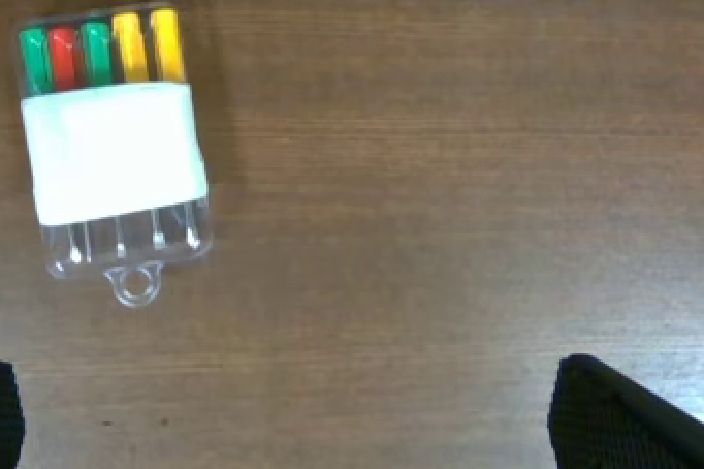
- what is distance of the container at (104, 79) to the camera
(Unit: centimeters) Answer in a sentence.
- Along the camera's viewing axis, the container at (104, 79) is 28.9 cm out.
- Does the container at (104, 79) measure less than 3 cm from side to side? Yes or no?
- No.
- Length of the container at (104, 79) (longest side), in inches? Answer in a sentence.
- End to end, the container at (104, 79) spans about 5.2 in.
